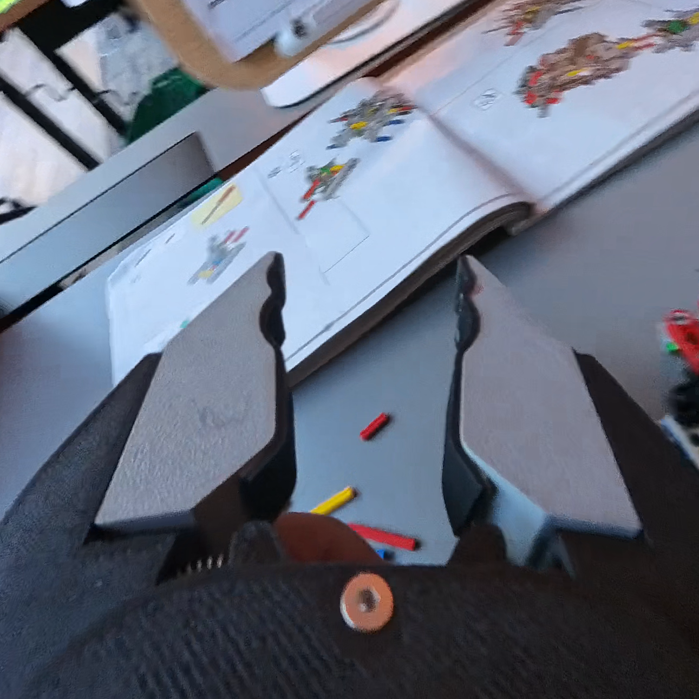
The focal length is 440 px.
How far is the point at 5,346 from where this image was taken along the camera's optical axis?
14.71 inches

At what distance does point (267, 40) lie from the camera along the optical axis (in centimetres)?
28.0

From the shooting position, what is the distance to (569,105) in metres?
0.24

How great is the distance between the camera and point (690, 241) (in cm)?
18.4

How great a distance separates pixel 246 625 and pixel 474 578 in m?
0.03

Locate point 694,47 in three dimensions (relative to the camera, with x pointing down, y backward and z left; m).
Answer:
(-0.173, -0.218, -0.198)

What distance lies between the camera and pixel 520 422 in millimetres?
77

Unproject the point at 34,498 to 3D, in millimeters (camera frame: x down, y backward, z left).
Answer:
(21, -70, 46)

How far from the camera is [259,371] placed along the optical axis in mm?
90

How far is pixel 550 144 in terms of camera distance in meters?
0.23

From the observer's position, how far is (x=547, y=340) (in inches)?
3.69

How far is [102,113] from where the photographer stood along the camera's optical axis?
1.59m

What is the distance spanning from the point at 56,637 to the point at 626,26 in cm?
37.2

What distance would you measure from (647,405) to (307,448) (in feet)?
0.49

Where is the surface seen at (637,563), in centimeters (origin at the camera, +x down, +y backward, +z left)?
(2.7, -5.9, -3.8)
